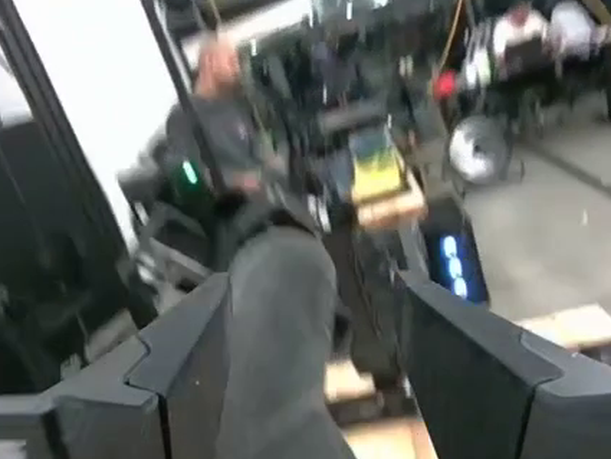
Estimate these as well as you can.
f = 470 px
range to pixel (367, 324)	2.6 ft
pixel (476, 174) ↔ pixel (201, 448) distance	12.5 ft
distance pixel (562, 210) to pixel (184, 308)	11.5 ft
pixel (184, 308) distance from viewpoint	0.3 ft
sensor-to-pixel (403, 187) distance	6.4 ft
